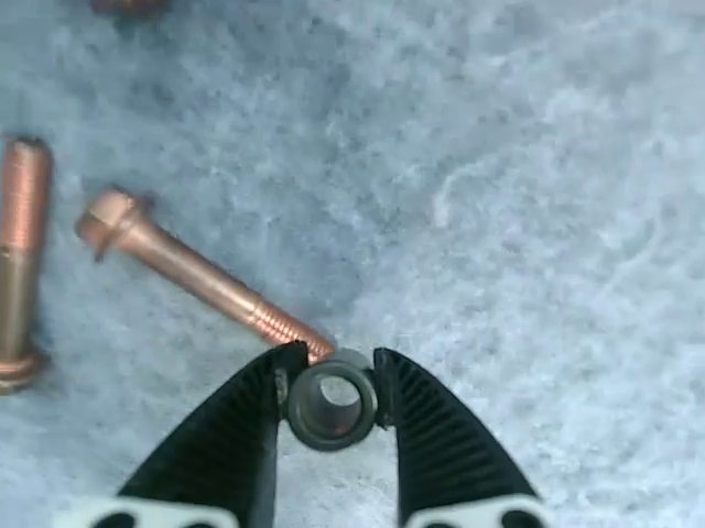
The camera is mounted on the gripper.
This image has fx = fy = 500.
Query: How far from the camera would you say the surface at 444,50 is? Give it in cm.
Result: approximately 10.6 centimetres
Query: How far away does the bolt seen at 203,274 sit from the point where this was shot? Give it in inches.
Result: approximately 4.9 inches
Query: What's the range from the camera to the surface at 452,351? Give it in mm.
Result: approximately 143 millimetres
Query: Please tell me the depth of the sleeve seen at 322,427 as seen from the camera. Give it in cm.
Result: approximately 11.2 centimetres
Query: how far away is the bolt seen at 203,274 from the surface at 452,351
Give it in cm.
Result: approximately 7.2 centimetres
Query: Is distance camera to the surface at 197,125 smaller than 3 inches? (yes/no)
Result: no
